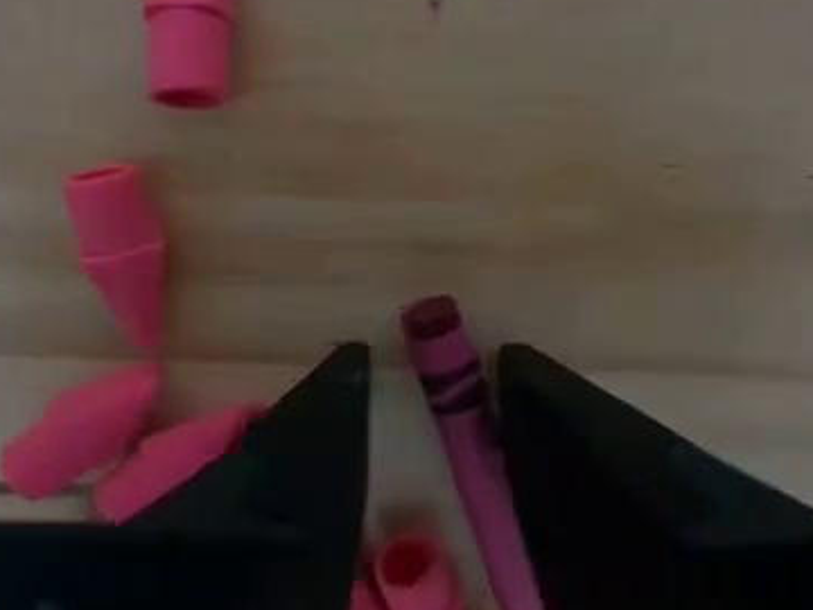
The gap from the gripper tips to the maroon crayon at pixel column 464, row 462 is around 0.6 inches.
